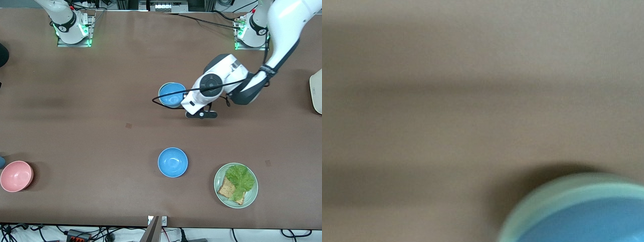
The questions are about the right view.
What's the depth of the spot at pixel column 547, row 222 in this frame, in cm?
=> 23.5 cm
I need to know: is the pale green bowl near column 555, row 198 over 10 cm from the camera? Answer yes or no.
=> yes
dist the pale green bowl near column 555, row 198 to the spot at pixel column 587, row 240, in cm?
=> 3.9 cm
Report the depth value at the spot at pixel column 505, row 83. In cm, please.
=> 25.8 cm
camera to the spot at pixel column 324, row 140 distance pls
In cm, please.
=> 25.7 cm
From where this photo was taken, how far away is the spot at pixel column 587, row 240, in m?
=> 0.216 m
